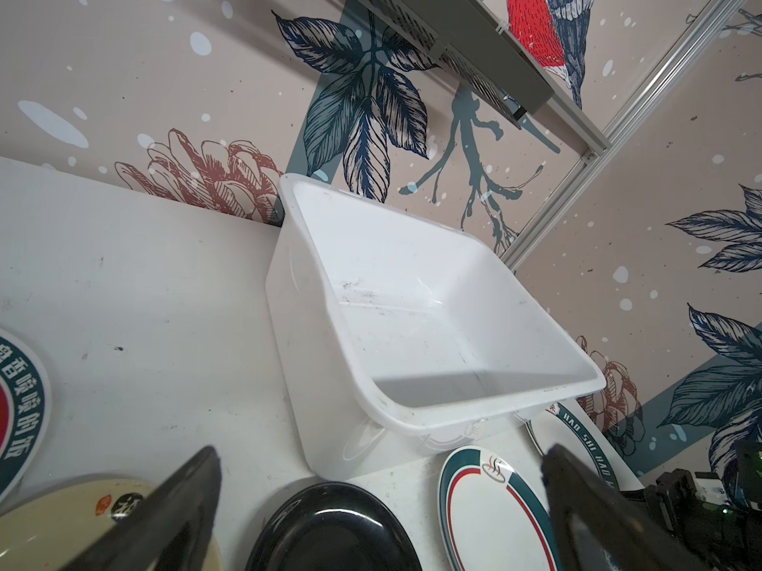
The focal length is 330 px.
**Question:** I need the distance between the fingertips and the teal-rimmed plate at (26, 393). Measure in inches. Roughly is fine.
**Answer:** 11 inches

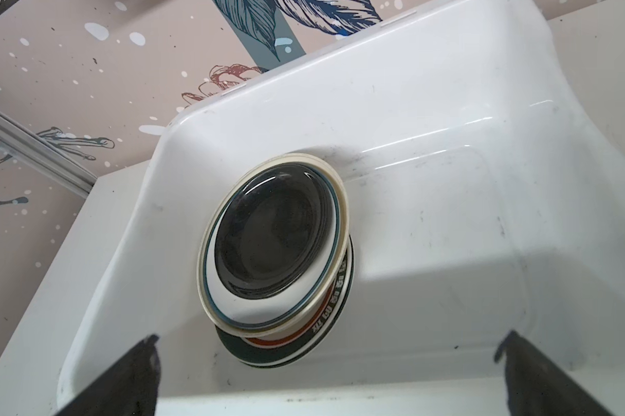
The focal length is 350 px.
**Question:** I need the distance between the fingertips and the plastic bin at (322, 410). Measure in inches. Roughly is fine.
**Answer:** 4 inches

